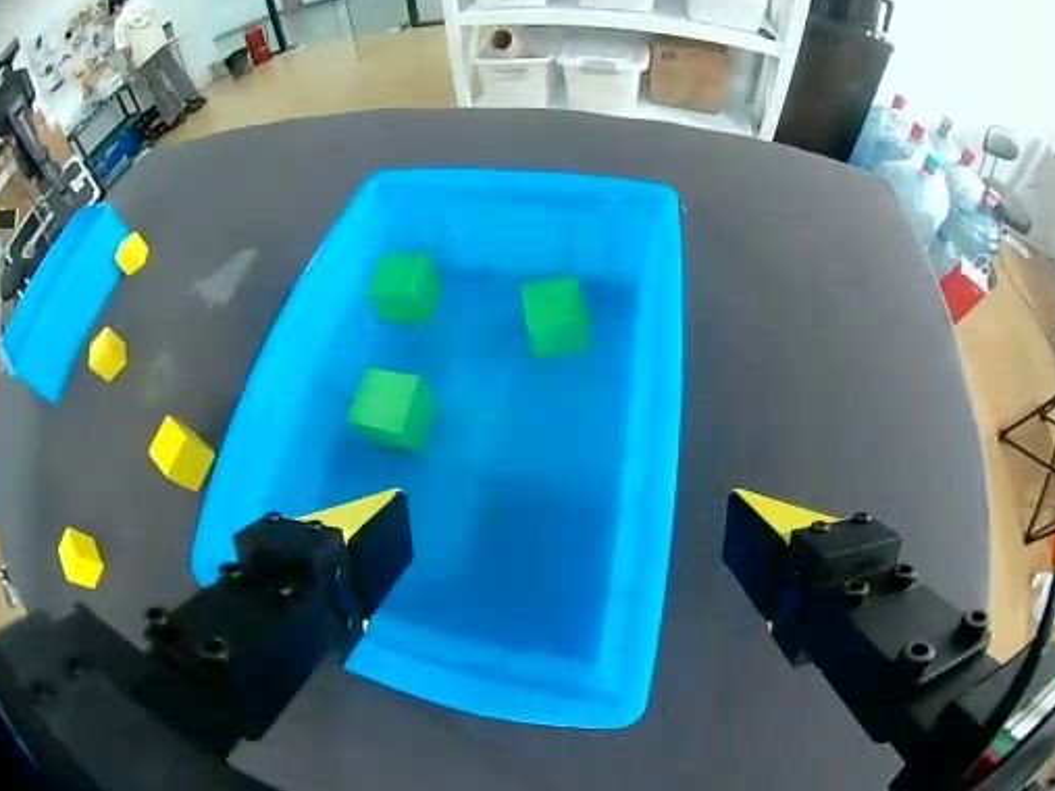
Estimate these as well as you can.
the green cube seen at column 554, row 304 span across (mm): 29
